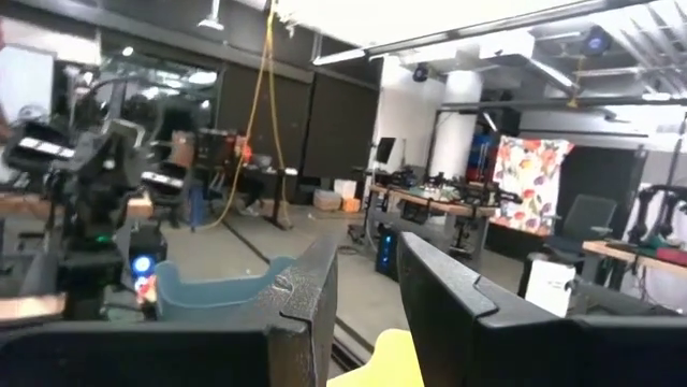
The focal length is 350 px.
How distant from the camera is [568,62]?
4.338 metres

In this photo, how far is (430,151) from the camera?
17.424ft

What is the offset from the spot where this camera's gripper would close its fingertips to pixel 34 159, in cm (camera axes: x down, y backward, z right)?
(-5.6, -31.0, -38.4)

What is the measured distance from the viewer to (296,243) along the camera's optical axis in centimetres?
372.8

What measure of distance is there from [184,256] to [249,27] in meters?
2.807

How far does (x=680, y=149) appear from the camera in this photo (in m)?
2.298

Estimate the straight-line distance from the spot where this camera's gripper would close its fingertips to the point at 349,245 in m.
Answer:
3.905

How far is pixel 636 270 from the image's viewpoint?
2372 mm

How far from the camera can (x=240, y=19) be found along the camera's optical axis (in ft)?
13.350

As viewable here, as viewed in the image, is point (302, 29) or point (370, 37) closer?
point (370, 37)

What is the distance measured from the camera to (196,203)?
368.2 centimetres

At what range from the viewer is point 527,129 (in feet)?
16.629

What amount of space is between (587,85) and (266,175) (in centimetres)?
431.5

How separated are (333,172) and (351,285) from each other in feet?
8.229

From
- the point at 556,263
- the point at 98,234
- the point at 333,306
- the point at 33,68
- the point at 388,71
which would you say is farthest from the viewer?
the point at 388,71

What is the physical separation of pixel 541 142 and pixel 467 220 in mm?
1675

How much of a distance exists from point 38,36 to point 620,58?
607.5cm

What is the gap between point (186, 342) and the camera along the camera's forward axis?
1.32 inches

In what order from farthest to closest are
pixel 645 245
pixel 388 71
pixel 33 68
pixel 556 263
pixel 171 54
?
pixel 388 71
pixel 171 54
pixel 33 68
pixel 645 245
pixel 556 263

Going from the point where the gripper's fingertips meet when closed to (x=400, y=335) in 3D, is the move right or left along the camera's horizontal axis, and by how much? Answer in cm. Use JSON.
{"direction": "right", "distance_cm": 7.3}

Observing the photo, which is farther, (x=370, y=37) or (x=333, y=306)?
(x=370, y=37)

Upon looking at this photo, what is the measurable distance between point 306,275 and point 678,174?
372.2 cm

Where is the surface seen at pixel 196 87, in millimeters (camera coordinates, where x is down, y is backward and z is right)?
(-1166, -3920, -1628)

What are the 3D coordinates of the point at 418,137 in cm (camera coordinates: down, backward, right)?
(-83.5, -541.7, 120.2)

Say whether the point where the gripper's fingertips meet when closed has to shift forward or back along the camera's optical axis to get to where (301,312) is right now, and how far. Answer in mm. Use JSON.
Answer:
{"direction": "back", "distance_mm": 49}

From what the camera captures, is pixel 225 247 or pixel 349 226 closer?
pixel 225 247

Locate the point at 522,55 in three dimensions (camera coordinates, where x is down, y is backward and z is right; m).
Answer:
(-1.495, -3.812, 2.006)
